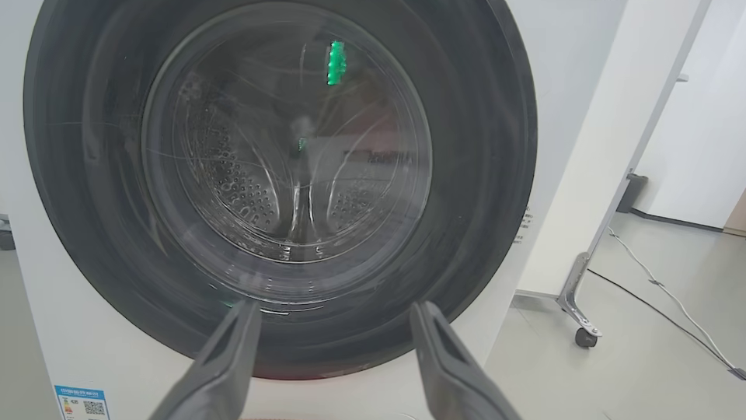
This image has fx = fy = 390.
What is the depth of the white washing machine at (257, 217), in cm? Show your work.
True size ≈ 54.3 cm
Edges: (11, 217), (540, 217)
Apparent size = 540 − 11 = 529 px
Distance = focal length × true size / apparent size = 390 × 54.3 / 529 = 40.0 cm
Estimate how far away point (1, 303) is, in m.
0.789
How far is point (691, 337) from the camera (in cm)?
113.6
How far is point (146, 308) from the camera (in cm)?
39.7
